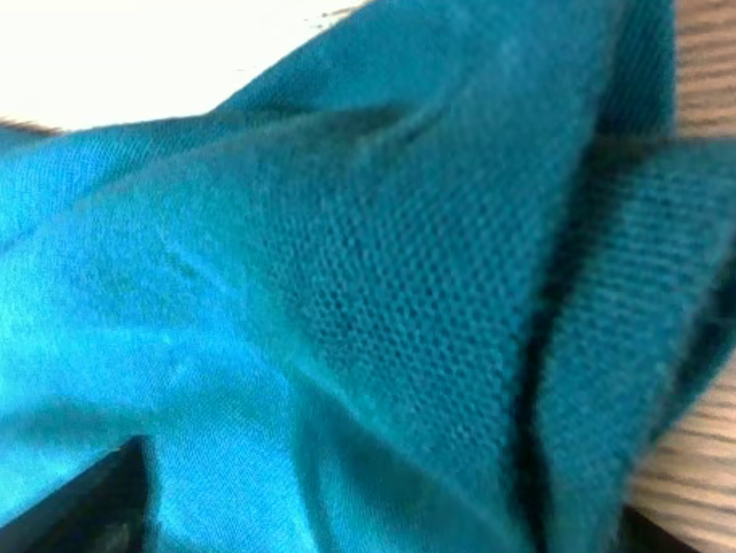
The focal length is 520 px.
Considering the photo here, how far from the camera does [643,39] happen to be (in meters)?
0.073

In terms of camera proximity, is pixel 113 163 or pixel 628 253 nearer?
pixel 628 253

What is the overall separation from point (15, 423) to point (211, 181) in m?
0.137

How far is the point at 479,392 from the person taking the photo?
7.4 centimetres

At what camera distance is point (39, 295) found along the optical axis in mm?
134

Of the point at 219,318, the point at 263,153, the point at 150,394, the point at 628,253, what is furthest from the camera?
the point at 150,394

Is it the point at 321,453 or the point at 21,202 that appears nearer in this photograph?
the point at 321,453

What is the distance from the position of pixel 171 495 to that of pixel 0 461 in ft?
0.285

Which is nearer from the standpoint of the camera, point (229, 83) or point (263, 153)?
point (263, 153)

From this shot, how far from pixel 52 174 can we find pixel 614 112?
12.8cm

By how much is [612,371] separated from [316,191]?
4.9 centimetres

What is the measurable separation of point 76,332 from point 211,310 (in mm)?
53

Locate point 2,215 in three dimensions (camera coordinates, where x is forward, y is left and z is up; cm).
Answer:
(14.2, 10.4, 1.7)

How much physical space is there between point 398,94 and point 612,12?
0.111 feet

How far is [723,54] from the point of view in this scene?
0.071 meters

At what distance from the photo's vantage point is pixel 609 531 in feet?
0.211

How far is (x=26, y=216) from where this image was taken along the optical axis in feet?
0.450

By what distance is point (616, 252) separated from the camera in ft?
0.219

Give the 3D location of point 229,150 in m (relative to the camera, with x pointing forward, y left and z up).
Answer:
(0.096, 0.026, 0.023)

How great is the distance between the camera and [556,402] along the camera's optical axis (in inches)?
2.85

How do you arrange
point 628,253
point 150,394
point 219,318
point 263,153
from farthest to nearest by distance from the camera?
point 150,394 > point 219,318 > point 263,153 > point 628,253

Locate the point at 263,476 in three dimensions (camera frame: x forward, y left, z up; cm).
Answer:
(12.2, 2.5, -4.7)

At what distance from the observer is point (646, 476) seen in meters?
0.092
